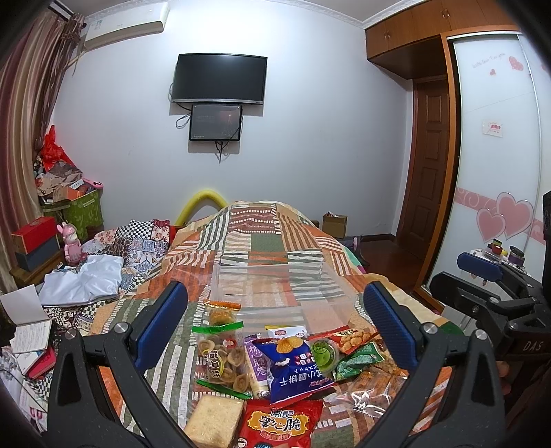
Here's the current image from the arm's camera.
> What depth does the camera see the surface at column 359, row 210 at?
7.1 feet
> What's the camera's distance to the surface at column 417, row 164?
6.3 feet
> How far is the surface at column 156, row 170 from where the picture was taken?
4.9 feet
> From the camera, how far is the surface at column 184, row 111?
4.6 feet
